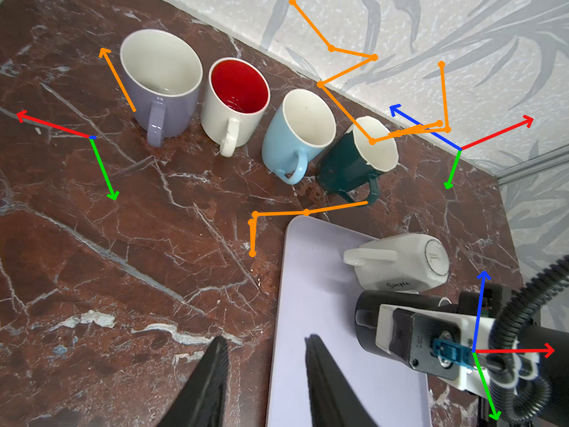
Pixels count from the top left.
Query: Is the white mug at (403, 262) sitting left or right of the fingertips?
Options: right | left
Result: right
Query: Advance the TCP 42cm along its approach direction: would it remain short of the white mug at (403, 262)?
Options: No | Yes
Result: No
